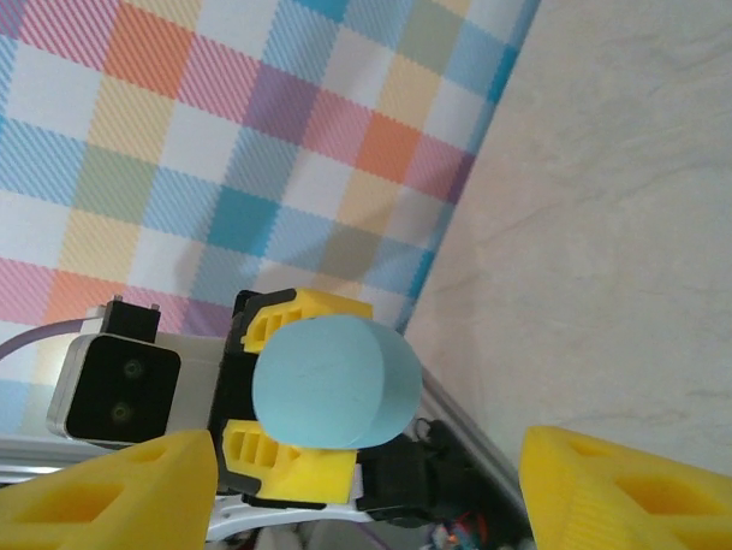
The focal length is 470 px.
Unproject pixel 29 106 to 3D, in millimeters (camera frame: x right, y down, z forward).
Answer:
(-402, -201, 551)

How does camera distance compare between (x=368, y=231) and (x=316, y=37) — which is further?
(x=368, y=231)

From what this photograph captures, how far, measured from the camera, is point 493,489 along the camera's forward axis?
0.524 m

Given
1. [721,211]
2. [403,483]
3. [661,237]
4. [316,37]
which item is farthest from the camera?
[316,37]

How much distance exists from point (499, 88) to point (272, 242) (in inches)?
17.34

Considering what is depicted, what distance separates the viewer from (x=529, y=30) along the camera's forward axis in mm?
682

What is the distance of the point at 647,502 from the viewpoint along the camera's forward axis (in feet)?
0.237

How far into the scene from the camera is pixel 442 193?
786 mm

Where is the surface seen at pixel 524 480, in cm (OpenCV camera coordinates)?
(3.1, 4.0, 9.2)

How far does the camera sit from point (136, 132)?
0.599 m

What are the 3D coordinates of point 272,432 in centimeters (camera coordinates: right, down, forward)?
(-3.0, 5.1, 15.1)

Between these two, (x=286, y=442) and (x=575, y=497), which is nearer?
(x=575, y=497)

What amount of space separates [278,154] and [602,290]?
0.453m

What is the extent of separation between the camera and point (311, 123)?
0.674m

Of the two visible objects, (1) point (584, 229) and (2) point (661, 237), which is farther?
(1) point (584, 229)

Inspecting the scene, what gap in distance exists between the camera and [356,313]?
187mm

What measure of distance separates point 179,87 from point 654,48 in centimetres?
55.0

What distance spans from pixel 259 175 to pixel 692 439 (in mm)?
575

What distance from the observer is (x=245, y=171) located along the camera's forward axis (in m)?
0.662

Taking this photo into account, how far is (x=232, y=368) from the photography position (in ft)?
0.722

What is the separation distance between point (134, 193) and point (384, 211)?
0.365 meters

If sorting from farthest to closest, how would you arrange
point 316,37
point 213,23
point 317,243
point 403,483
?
point 317,243 → point 316,37 → point 213,23 → point 403,483

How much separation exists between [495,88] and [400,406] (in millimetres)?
738
